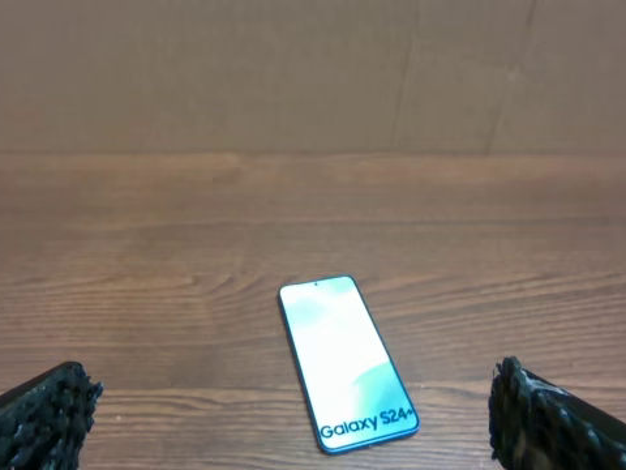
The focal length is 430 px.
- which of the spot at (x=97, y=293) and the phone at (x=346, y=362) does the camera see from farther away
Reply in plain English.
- In terms of distance to the camera, between the spot at (x=97, y=293) and the phone at (x=346, y=362) the larger belongs to the spot at (x=97, y=293).
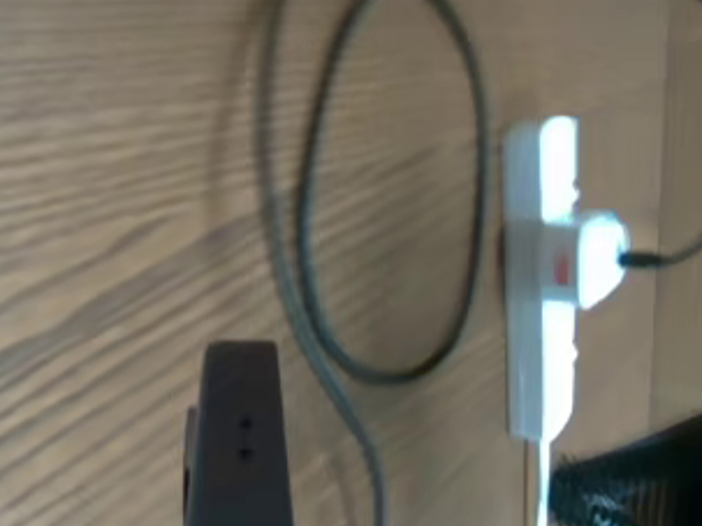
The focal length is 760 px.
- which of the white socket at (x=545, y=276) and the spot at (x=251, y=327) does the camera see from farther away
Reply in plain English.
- In terms of distance to the camera, between the white socket at (x=545, y=276) and the spot at (x=251, y=327) the larger belongs to the white socket at (x=545, y=276).
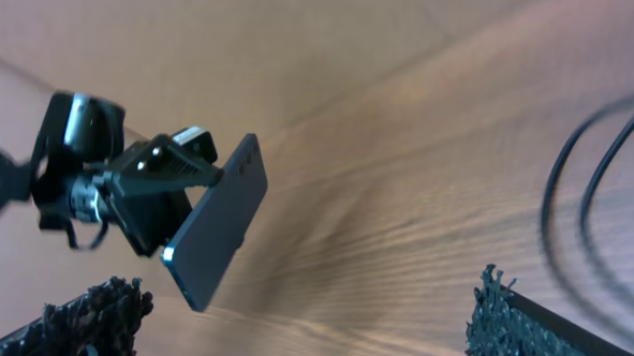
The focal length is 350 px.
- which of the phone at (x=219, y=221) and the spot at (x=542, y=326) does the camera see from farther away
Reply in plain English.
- In terms of distance to the camera, between the phone at (x=219, y=221) and the spot at (x=542, y=326) the larger belongs to the phone at (x=219, y=221).
